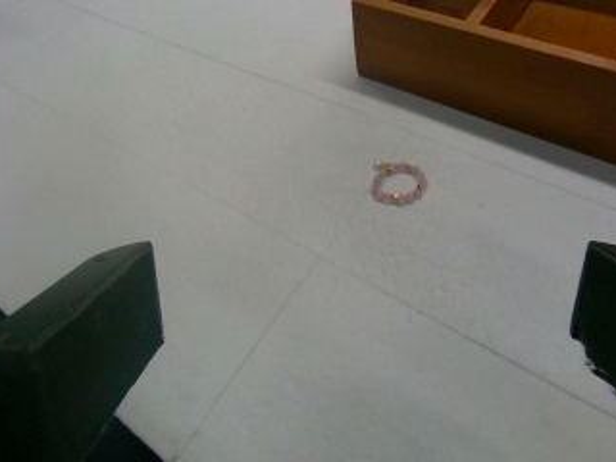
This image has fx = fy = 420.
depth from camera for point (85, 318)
The camera is 6.6 centimeters from point (85, 318).
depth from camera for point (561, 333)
The camera is 17.0 centimeters from point (561, 333).
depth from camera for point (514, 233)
The camera is 19.5 centimeters from point (514, 233).
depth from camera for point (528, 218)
The camera is 19.8 centimeters from point (528, 218).
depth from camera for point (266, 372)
The camera is 18.2 centimeters from point (266, 372).
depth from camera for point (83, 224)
The camera is 24.2 centimeters from point (83, 224).
